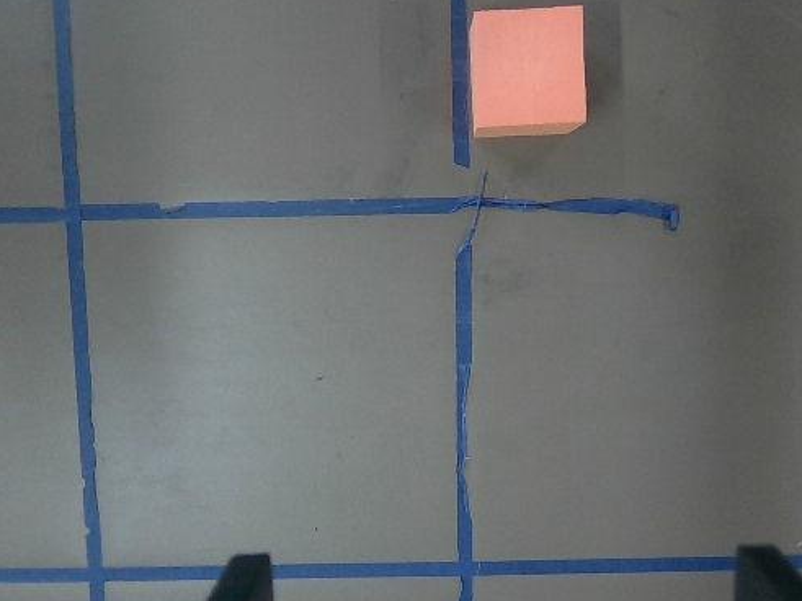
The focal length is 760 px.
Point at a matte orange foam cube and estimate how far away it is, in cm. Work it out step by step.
Pixel: (528, 51)
Edge pixels: (470, 73), (583, 69)
Size in pixels = √((583 − 470)² + (73 − 69)²) = 113 px
Actual size ≈ 6.0 cm
Distance from the camera = focal length × actual size ÷ size in pixels = 760 × 6.0 ÷ 113 = 40.4 cm
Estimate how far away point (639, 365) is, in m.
0.483
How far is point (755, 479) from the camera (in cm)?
49.2
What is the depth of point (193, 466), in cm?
49.0
